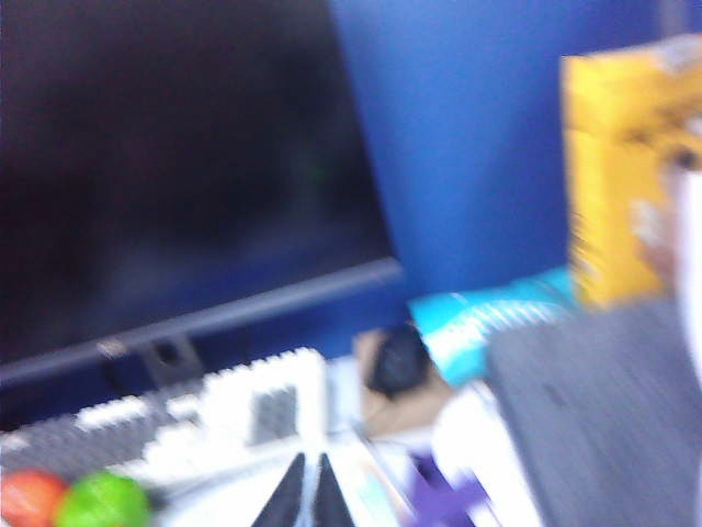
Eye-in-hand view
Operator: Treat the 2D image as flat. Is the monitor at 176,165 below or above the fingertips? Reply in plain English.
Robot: In the 2D image, the monitor at 176,165 is above the fingertips.
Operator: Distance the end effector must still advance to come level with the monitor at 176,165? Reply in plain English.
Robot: Projected onto the approach axis, the distance from the fingertips to the monitor at 176,165 comes to 36.1 centimeters.
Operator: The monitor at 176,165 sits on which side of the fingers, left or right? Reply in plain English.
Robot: To bring the tool in line with the monitor at 176,165, nudge it left.
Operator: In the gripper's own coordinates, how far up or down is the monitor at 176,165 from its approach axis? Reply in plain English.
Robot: The TCP, moving up or down in the gripper frame to center on the monitor at 176,165, needs to go 7.8 centimeters down.
